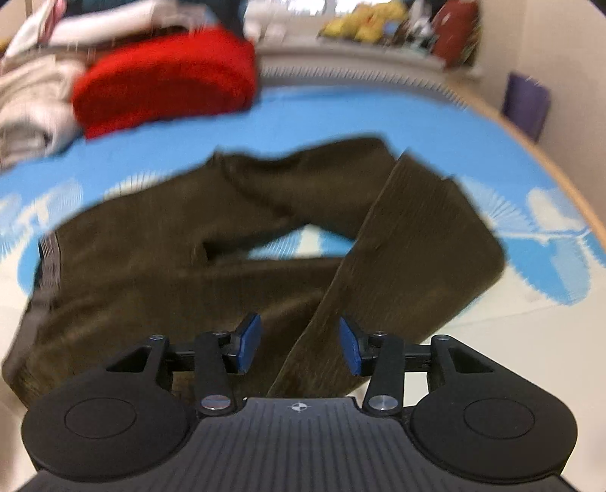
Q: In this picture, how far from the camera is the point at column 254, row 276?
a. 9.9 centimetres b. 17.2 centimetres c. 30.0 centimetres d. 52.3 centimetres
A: c. 30.0 centimetres
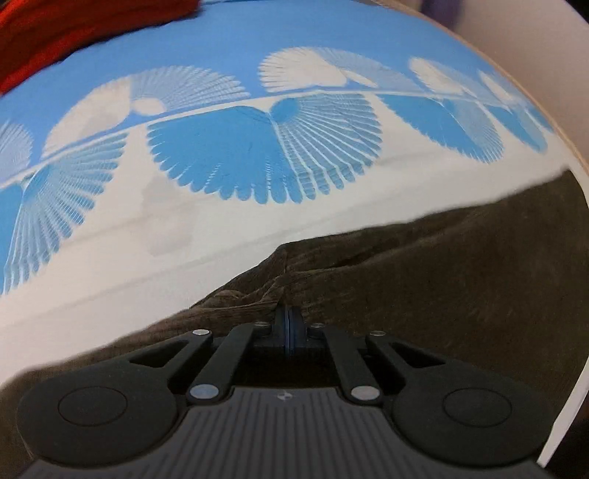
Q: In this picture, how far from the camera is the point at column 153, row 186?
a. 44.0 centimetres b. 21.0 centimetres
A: b. 21.0 centimetres
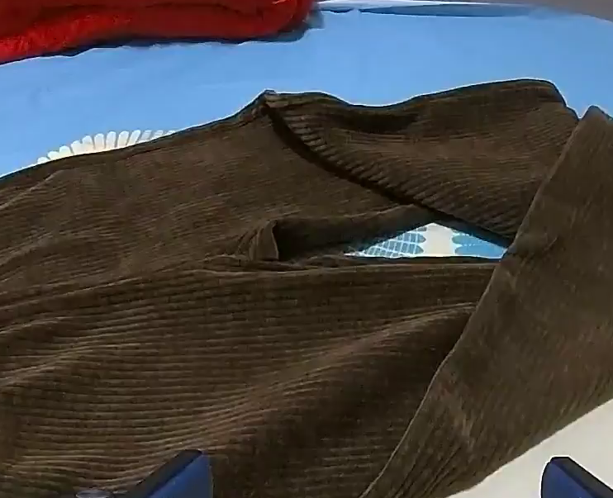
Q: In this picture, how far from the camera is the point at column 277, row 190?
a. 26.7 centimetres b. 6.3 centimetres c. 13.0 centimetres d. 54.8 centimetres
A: d. 54.8 centimetres
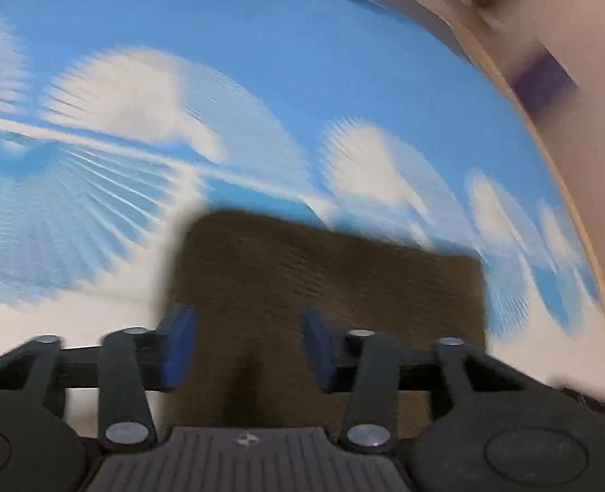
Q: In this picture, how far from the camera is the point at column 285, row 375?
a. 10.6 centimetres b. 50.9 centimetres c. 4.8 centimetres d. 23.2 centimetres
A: d. 23.2 centimetres
